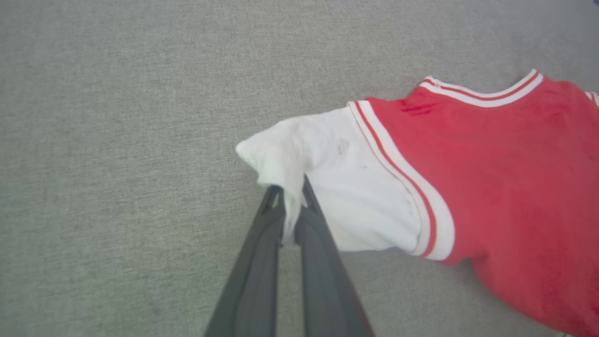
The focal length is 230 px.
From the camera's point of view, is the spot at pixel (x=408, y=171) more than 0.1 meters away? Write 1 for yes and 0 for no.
1
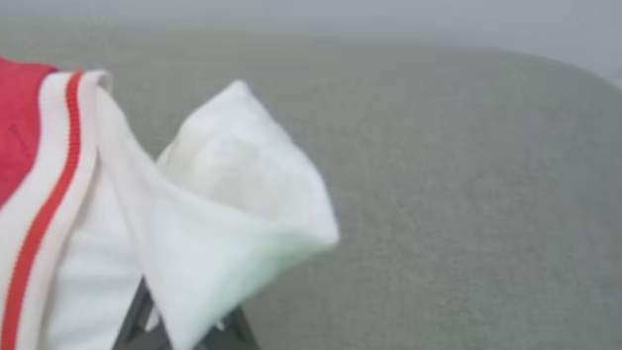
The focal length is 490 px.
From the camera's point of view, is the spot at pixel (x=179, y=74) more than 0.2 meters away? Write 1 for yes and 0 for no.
1
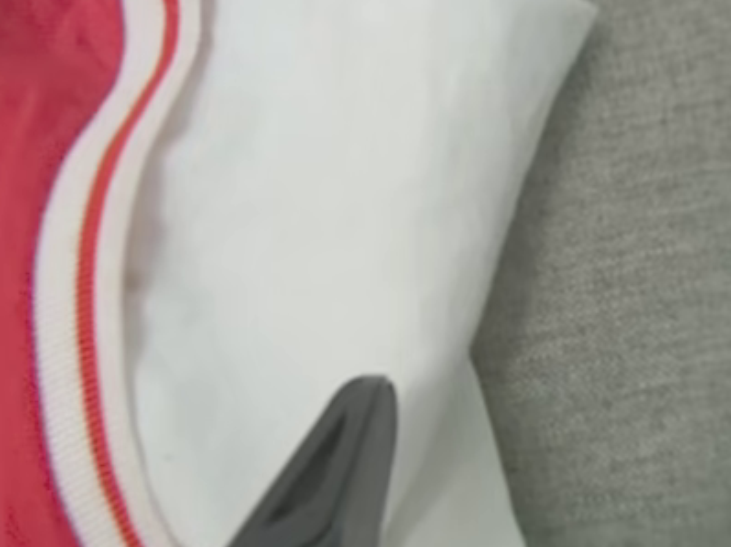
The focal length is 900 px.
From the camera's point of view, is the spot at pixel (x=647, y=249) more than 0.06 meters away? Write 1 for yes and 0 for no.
1
